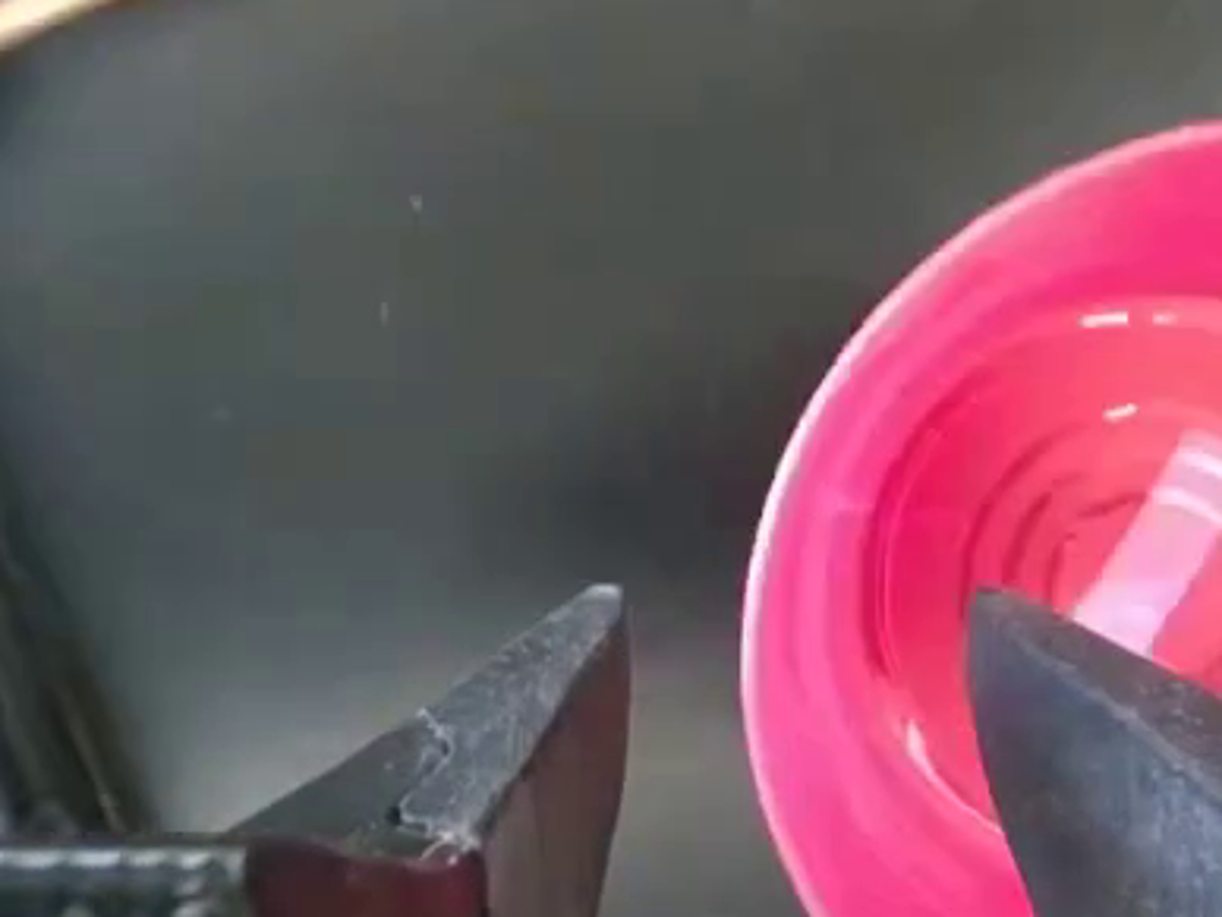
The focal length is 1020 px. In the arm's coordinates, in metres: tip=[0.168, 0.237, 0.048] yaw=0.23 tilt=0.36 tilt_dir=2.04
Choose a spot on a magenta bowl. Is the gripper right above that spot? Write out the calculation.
Magenta bowl: pixel (1204, 540)
Where the gripper would land: (802, 573)
Gap right in the image ≈ 0.060 m
Gap up in the image ≈ 0.006 m
Image right, in the arm's axes = (cos(yaw), sin(yaw)) = (cos(0.23), sin(0.23)) = (0.974, 0.228)
Image up, in the arm's axes = (-sin(yaw), cos(yaw)) = (-0.228, 0.974)
Move = gap right * image right + gap up * image up = 0.060 * (0.974, 0.228) + 0.006 * (-0.228, 0.974) = (0.057, 0.020) m
Target = tip + move = (0.168, 0.237) + (0.057, 0.020) = (0.225, 0.257) m
Distance to move = sqrt(0.057^2 + 0.020^2) = 0.060 m
Lined up (within 0.02 m)? 0.060 >= 0.02, so no
